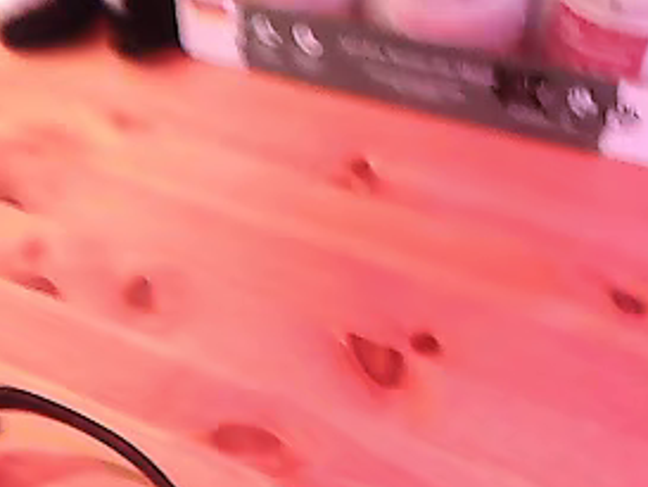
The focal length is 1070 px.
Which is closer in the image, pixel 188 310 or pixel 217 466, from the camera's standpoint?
pixel 217 466

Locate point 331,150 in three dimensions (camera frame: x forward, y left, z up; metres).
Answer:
(0.636, -0.004, 0.053)

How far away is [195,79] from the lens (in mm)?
678

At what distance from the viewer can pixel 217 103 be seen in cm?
66.4

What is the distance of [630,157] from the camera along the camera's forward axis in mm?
629

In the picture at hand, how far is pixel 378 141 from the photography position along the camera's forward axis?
25.27 inches

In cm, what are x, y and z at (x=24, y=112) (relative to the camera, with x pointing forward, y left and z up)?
(65.6, 18.3, 8.0)

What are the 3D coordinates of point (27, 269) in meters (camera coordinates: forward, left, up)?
(0.569, 0.160, -0.013)

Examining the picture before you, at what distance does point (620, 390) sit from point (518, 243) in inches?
4.03

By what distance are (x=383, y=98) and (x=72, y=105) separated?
0.189 meters

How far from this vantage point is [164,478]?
1.579 feet

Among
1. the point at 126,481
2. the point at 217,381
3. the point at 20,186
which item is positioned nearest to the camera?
the point at 126,481

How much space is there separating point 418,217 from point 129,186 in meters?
0.165

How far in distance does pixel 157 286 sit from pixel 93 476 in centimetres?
11.8

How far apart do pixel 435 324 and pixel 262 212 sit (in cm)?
11.9

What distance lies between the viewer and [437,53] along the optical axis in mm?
625

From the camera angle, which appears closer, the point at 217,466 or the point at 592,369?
the point at 217,466

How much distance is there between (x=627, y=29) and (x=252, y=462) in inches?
11.48

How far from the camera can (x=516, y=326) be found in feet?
1.805

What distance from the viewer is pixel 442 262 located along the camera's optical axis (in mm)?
578

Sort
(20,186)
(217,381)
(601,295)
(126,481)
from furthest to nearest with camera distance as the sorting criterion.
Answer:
(20,186)
(601,295)
(217,381)
(126,481)

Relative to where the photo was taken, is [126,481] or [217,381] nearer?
[126,481]

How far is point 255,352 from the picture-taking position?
535 mm
